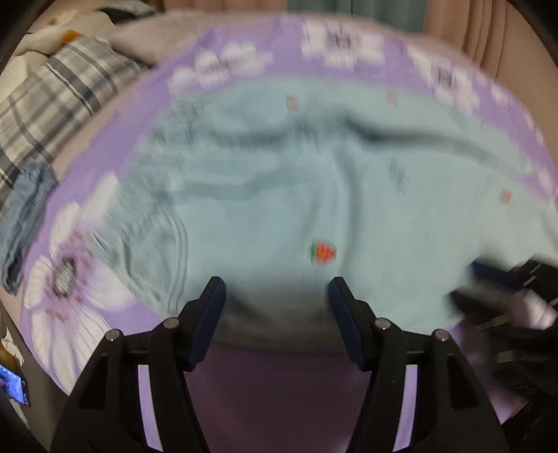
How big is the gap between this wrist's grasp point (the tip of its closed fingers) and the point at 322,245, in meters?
0.036

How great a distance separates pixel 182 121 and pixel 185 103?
4.1 centimetres

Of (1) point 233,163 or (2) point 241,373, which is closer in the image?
(2) point 241,373

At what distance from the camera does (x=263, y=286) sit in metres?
0.122

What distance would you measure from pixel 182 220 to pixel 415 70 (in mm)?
587

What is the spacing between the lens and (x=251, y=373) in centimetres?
9.6

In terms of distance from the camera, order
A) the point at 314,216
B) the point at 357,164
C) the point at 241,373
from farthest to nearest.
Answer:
1. the point at 357,164
2. the point at 314,216
3. the point at 241,373

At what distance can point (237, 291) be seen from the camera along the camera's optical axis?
12.1 centimetres

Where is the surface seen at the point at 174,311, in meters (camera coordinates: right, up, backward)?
(-0.065, -0.051, -0.113)

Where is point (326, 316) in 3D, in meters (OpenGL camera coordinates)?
(0.026, -0.050, -0.111)

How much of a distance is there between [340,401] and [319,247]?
96 mm

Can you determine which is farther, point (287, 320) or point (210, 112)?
point (210, 112)

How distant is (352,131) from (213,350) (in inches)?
8.60

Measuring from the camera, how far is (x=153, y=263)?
0.424 feet

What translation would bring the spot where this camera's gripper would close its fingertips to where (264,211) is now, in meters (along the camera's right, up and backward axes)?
(-0.011, 0.046, -0.020)

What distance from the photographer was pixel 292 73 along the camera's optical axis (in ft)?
1.095

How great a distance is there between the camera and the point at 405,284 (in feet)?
0.384

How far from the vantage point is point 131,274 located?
125 mm

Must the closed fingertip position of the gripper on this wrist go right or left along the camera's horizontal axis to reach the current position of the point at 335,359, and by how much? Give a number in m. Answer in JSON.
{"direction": "right", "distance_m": 0.031}

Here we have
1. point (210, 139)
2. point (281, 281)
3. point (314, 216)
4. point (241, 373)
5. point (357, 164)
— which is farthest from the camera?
point (210, 139)

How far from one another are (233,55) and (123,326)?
0.605m

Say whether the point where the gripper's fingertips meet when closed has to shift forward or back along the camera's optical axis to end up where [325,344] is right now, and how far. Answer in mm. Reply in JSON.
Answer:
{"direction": "back", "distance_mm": 27}

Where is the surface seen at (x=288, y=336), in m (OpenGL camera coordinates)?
(0.005, -0.060, -0.107)

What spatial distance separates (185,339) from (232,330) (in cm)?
4.6

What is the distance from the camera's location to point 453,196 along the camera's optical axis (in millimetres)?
155

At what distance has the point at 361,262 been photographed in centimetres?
12.7
